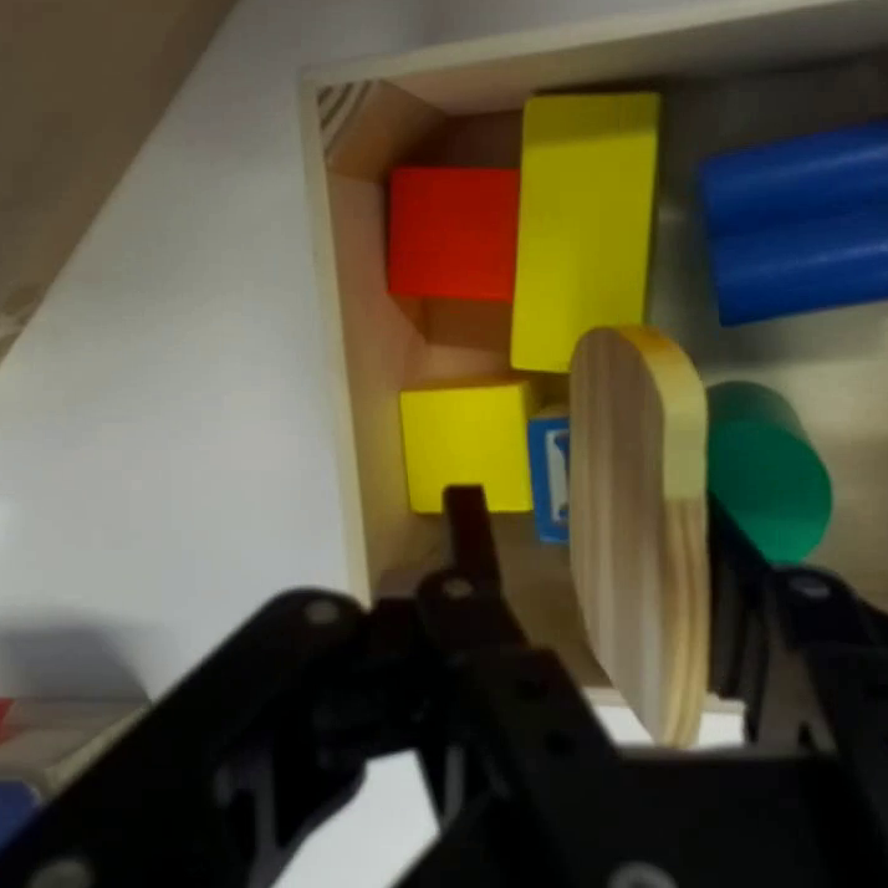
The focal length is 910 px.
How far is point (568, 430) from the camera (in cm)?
19.5
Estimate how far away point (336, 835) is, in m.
0.276
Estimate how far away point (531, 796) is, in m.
0.079
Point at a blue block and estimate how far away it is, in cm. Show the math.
Location: (552, 423)
Edge pixels: (549, 412), (549, 542)
Size in pixels = 542 - 412 = 130 px
Physical size ≈ 3.1 cm
Distance = focal length × physical size / size in pixels = 910 × 3.1 / 130 = 21.7 cm
